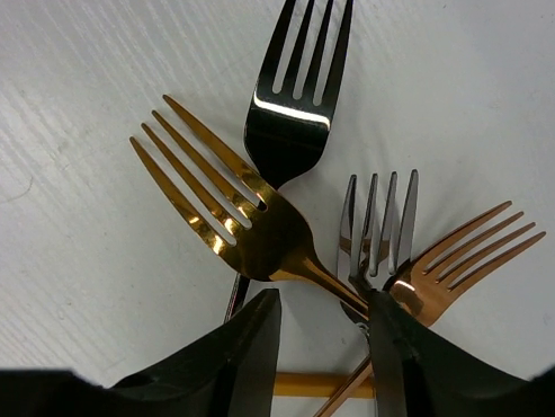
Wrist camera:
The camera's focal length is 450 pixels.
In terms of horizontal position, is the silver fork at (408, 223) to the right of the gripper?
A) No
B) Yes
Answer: B
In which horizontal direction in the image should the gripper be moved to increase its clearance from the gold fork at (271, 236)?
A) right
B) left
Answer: A
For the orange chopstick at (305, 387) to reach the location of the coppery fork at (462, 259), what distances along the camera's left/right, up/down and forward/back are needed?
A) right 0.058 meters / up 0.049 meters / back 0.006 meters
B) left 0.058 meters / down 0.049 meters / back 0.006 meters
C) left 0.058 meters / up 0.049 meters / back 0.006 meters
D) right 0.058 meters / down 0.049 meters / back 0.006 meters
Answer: A
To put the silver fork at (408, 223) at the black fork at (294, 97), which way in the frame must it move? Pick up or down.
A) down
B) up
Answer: B
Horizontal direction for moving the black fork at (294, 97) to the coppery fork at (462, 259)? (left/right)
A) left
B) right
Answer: B
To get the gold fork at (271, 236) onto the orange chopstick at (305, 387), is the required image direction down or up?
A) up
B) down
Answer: B
